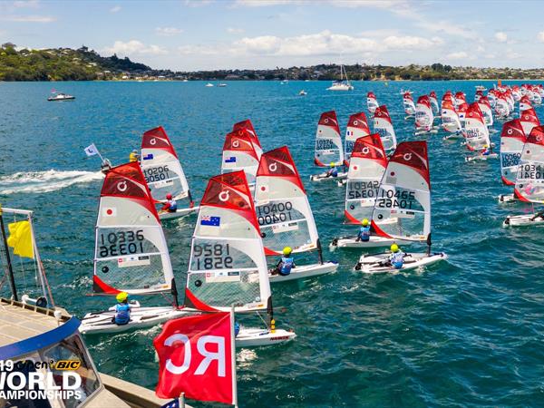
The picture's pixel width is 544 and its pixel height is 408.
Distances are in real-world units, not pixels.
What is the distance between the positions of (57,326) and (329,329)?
54.3 feet

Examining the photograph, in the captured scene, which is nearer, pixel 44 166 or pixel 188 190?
pixel 188 190

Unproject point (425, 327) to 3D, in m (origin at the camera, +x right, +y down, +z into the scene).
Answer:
(8.41, 6.78, 27.51)

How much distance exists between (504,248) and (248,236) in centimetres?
2243

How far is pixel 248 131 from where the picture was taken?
5319 cm

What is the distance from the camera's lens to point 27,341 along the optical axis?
42.9ft

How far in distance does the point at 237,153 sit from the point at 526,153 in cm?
2748

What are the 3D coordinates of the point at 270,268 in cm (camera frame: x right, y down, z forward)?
(-8, 445, 3510)

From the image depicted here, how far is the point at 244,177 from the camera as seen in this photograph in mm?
27489

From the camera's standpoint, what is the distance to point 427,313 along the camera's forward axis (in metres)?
29.1

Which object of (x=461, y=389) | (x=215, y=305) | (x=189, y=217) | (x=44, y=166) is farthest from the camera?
(x=44, y=166)

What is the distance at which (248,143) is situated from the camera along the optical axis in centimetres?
5030

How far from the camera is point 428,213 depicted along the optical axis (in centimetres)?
3692

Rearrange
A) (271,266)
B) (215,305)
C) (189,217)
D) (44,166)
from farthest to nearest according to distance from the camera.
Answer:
(44,166) > (189,217) > (271,266) > (215,305)

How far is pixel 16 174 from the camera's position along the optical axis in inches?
2556

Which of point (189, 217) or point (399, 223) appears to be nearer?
point (399, 223)

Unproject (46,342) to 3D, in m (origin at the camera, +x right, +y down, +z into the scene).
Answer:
(-5.71, 3.51, 13.36)

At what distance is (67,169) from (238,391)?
55190mm

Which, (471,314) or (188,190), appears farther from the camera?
(188,190)

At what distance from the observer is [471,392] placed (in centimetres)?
2172

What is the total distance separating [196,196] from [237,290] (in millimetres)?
29126

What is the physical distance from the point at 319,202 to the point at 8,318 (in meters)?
39.1

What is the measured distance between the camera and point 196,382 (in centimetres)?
1405
